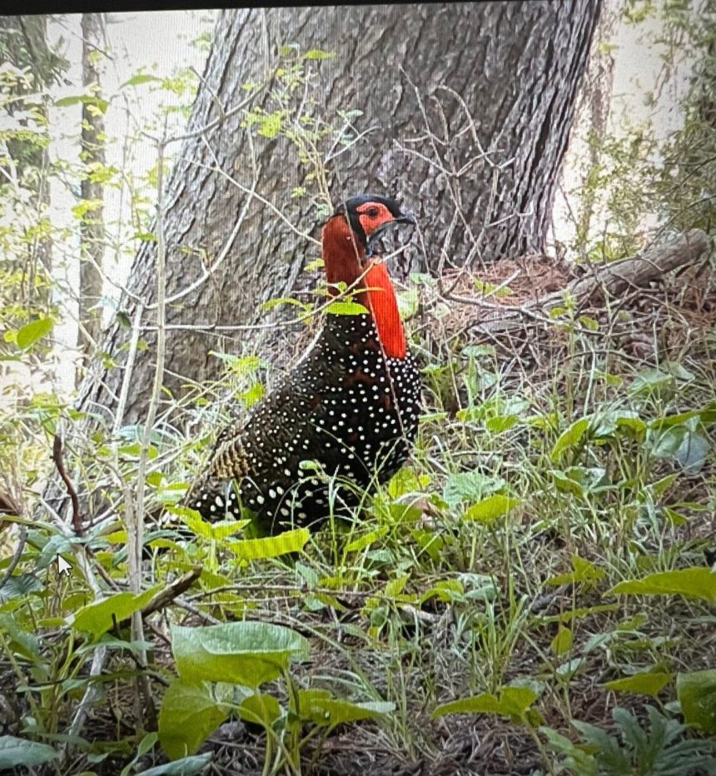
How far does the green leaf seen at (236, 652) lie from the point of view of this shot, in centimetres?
117.9 centimetres
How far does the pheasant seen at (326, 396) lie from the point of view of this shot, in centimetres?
140.2 centimetres
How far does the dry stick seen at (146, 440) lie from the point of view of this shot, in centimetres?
130.2 centimetres
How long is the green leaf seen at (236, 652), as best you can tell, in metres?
0.117 metres
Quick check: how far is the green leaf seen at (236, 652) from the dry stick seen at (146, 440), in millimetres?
238 millimetres
